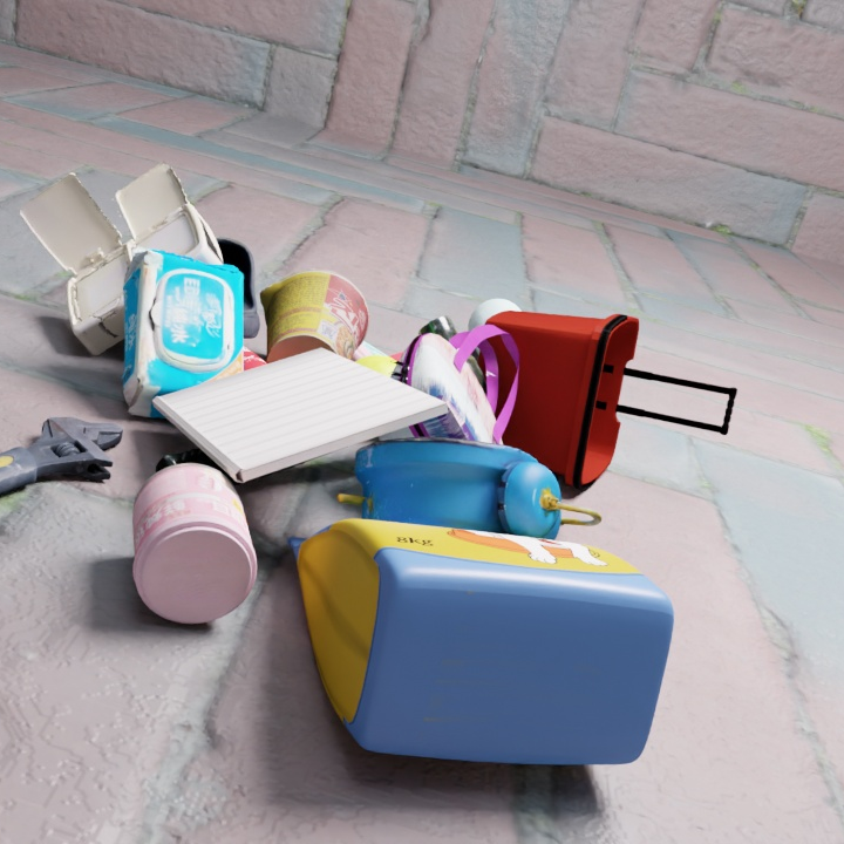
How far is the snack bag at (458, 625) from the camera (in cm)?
60.7
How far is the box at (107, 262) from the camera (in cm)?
95.5
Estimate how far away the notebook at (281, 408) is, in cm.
74.6
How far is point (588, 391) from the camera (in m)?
0.86
